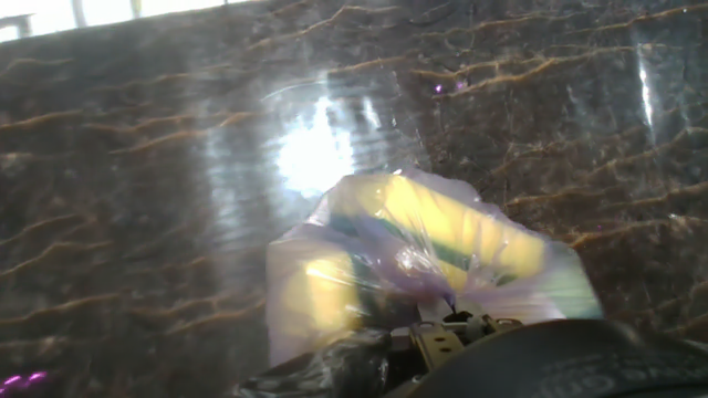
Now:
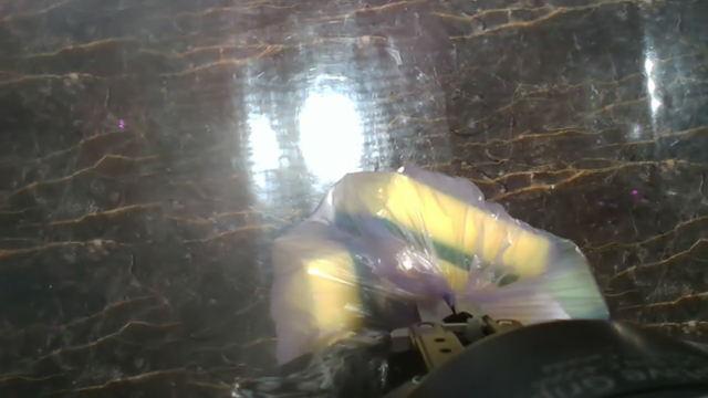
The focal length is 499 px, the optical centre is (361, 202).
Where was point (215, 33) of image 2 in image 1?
[170, 102]
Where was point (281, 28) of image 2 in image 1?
[245, 93]
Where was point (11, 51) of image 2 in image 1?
out of view
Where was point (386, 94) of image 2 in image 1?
[364, 161]
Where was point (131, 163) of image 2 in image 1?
[78, 252]
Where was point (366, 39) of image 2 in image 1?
[340, 102]
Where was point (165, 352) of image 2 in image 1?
out of view
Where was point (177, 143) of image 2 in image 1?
[131, 227]
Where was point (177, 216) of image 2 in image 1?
[133, 310]
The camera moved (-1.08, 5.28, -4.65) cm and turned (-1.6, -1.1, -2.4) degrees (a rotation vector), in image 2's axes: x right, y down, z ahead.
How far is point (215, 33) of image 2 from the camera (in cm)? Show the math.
Match in image 1: (170, 102)
Lens distortion: small
Corrected for the turn = (170, 102) rotated by (1.6, 1.1, 2.4) degrees = (184, 80)
Parallax in y = 80 − 33 = 47 px
Pixels from centre = 80 − 202 = -122 px
Depth = (focal length × move down − pixels from centre × move ahead) ÷ parallax = (499 × 5.28 − (-122) × (-4.65)) ÷ 47 = (2634.72 − 567.3) ÷ 47 = 2067.42 ÷ 47 = 44.0 cm
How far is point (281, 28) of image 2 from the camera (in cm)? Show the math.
Match in image 1: (245, 93)
Lens distortion: small
Corrected for the turn = (245, 93) rotated by (1.6, 1.1, 2.4) degrees = (259, 74)
Parallax in y = 74 − 28 = 46 px
Pixels from centre = 74 − 202 = -128 px
Depth = (focal length × move down − pixels from centre × move ahead) ÷ parallax = (499 × 5.28 − (-128) × (-4.65)) ÷ 46 = (2634.72 − 595.2) ÷ 46 = 2039.52 ÷ 46 = 44.3 cm
